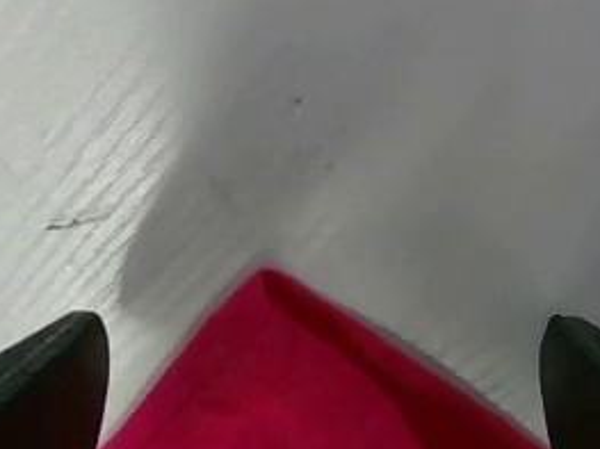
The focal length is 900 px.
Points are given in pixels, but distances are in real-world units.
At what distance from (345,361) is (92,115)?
0.059m

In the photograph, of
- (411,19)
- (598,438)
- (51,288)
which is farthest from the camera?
(51,288)

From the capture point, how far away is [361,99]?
0.140 m

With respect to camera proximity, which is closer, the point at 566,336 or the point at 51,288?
the point at 566,336

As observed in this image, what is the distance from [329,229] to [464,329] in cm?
2.8

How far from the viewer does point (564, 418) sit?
0.133m

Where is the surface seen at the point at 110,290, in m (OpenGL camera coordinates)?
(-0.033, -0.011, -0.158)

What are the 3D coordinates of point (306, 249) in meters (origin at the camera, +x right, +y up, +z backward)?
(0.001, -0.004, -0.150)

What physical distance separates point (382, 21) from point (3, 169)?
6.9 cm

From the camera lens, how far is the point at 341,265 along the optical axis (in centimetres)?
15.0

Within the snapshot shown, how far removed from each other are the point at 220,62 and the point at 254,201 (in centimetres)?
2.3

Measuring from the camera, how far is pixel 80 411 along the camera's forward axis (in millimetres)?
137

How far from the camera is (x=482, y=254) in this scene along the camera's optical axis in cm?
14.5

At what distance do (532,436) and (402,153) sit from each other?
0.180 feet

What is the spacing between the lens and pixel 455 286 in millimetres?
148

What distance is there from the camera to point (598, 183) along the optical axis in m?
0.138

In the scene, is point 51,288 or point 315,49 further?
point 51,288

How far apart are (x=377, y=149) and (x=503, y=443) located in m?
0.057

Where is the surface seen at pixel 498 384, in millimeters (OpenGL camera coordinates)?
(34, -27, -152)

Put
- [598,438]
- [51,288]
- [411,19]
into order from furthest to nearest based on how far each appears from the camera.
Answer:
[51,288] > [411,19] > [598,438]

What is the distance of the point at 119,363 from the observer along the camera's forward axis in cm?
16.3

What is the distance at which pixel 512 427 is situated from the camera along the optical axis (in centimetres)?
15.4

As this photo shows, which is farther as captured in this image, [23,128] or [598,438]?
[23,128]
